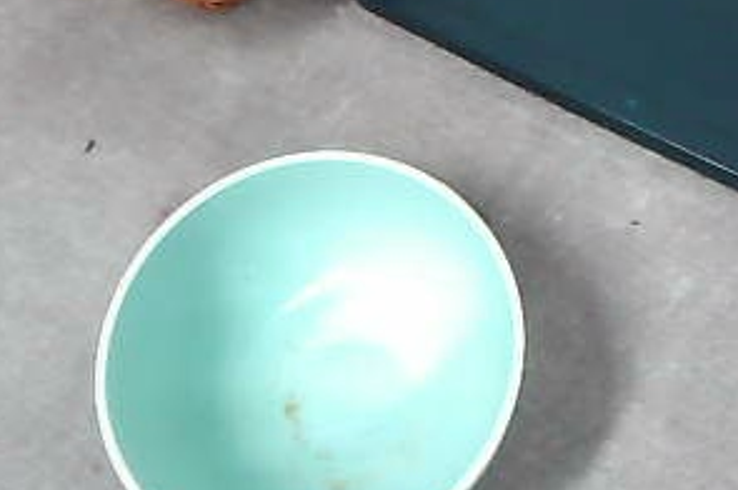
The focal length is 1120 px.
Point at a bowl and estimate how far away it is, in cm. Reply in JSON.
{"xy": [308, 356], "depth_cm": 36.2}
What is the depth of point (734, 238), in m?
0.347
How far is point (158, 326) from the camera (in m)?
0.339
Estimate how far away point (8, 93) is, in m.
0.431
